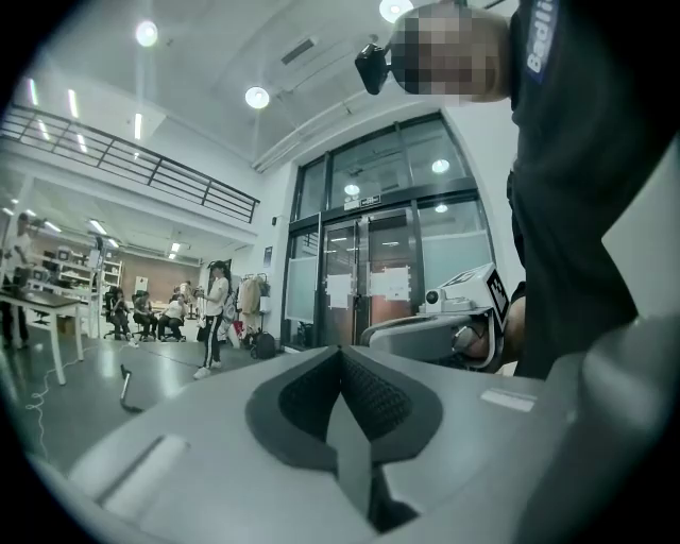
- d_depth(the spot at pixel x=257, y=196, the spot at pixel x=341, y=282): 1.53 m.
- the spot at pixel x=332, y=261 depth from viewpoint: 2.83 m.
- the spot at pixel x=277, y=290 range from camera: 3.25 m.
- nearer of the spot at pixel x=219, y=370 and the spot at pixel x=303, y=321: The spot at pixel x=219, y=370.
